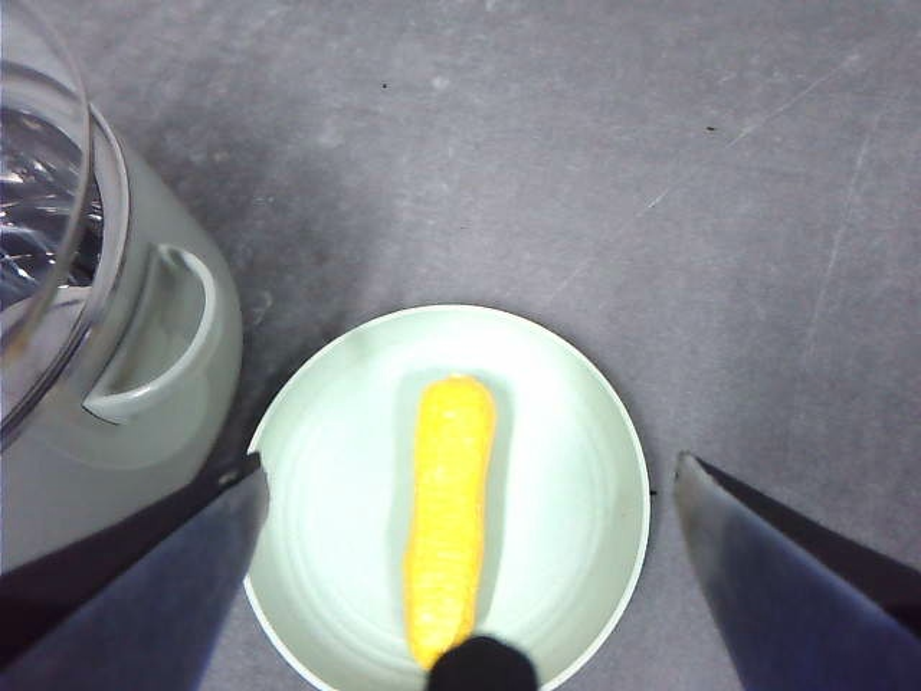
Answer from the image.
left-right and up-down from the gripper axis to the corn at (448, 506) (inches) = left 0.4, then down 4.1
the plate at (576, 432) sideways correction (inches) = right 2.2
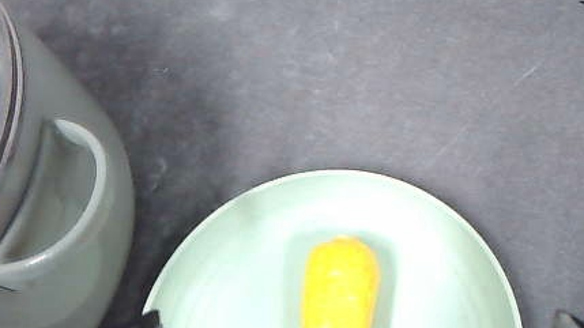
the plate at (458, 293) sideways correction (inches) = right 2.2
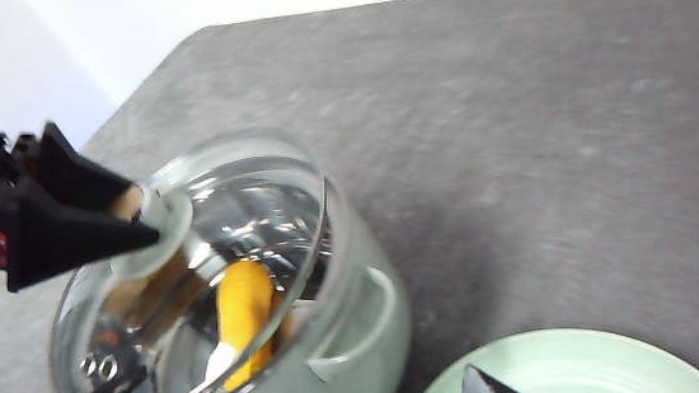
the steamer at (336, 387) sideways correction (inches) = right 0.7
